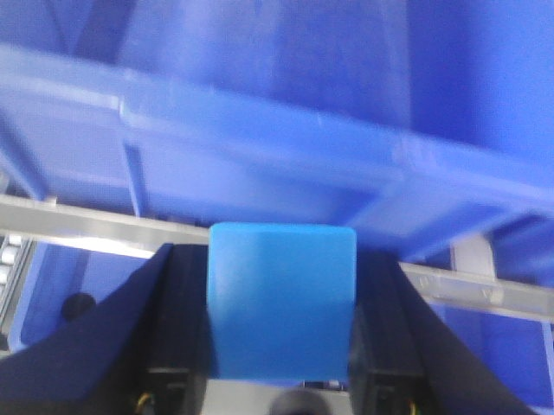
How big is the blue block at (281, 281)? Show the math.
Real size ≈ 3.8 cm
Edge pixels: (279, 379), (283, 225)
Apparent size = √((283 - 279)² + (379 - 225)²) = 154 px
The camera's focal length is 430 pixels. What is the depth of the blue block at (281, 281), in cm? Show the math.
Distance from the camera = focal length × real size / apparent size = 430 × 3.8 / 154 = 10.6 cm
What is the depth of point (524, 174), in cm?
19.1
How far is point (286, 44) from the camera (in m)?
0.411
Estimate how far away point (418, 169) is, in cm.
18.7
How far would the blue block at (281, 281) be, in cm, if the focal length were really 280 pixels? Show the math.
Distance from the camera = focal length × real size / apparent size = 280 × 3.8 / 154 = 6.9 cm
